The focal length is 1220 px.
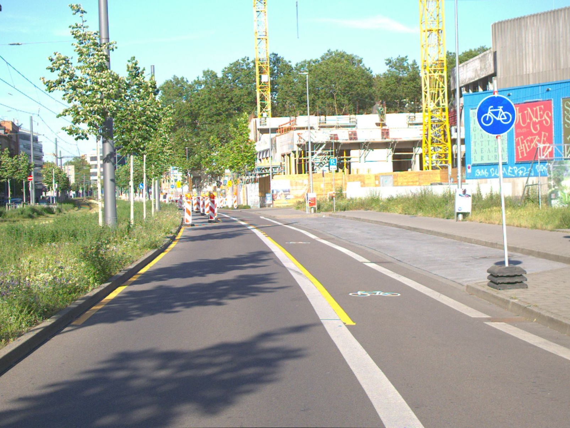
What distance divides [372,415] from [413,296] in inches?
374

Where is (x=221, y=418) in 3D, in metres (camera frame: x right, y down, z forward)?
(-0.43, 1.38, 8.31)

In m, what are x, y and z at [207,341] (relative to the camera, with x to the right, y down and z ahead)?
(-0.79, 1.29, 12.41)

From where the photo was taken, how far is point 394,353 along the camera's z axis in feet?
37.9

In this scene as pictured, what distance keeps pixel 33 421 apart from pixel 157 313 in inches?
283

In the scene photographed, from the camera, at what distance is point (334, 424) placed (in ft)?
26.9

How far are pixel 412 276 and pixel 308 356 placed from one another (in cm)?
1067

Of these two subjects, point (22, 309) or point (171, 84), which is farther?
point (171, 84)

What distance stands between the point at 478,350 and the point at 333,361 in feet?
5.44

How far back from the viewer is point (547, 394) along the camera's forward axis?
9265 millimetres

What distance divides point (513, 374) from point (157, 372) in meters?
2.99

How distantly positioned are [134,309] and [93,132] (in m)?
16.3

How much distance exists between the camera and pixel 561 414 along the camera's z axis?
27.4 feet

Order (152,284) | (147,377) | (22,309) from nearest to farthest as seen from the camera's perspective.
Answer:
(147,377) < (22,309) < (152,284)

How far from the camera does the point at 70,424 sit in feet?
26.1

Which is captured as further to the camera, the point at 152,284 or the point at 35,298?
the point at 152,284

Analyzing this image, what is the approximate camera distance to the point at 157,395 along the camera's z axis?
9.11 m

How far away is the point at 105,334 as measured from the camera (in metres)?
13.2

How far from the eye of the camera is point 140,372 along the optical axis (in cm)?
1030

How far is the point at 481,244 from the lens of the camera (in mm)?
31808

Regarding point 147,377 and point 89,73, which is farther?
point 89,73

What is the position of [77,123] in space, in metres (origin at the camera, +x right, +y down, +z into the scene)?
(-5.30, -2.28, 31.08)

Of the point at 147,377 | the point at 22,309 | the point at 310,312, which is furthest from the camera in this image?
the point at 310,312
